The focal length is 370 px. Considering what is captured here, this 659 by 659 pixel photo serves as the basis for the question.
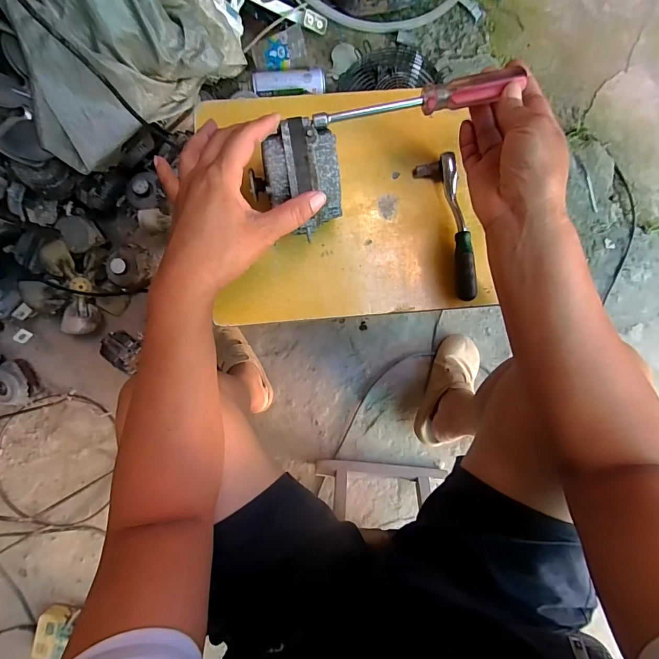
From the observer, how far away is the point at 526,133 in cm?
26.7

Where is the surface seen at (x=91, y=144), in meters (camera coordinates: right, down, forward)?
(-0.379, -0.295, 0.589)

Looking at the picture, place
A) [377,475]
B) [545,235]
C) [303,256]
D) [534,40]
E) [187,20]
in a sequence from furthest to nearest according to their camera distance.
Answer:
[534,40]
[377,475]
[187,20]
[303,256]
[545,235]

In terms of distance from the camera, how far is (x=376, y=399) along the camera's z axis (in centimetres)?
83.0

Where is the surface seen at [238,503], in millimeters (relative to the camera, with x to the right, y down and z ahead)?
(-92, 175, 373)

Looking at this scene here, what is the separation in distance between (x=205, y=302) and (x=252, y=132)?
0.137 meters

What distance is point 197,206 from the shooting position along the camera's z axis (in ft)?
0.888

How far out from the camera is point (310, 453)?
0.826 m

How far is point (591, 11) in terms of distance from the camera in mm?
867

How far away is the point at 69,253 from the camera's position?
29.47 inches

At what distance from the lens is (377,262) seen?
0.395m

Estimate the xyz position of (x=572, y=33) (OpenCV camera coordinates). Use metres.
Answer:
(0.578, -0.704, 0.879)

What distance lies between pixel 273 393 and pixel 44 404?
1.650 ft

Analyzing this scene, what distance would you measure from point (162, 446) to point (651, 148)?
3.864 ft

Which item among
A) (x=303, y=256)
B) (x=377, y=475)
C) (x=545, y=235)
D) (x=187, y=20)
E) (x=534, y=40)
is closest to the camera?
(x=545, y=235)

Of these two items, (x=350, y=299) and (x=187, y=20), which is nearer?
(x=350, y=299)

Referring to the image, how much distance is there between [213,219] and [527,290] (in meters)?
0.243

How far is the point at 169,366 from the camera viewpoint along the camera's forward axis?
10.78 inches

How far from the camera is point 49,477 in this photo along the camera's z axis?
31.92 inches

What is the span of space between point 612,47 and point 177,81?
98.5 cm

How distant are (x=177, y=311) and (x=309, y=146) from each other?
0.173 meters

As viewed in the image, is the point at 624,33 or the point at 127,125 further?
the point at 624,33

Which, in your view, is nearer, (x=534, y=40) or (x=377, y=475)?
(x=377, y=475)
